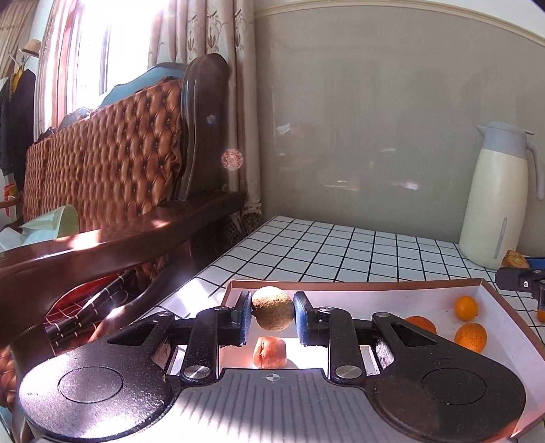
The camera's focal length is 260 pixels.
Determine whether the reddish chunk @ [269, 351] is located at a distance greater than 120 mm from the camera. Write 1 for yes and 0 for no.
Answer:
1
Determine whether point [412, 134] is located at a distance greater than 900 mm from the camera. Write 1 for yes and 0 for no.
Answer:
0
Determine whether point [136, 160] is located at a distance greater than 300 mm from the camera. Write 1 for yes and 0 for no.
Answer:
1
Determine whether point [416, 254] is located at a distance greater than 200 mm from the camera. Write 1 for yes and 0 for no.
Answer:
1
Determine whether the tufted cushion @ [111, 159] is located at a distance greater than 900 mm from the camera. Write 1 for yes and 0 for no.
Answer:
0
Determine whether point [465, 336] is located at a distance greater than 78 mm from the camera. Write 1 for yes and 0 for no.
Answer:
1
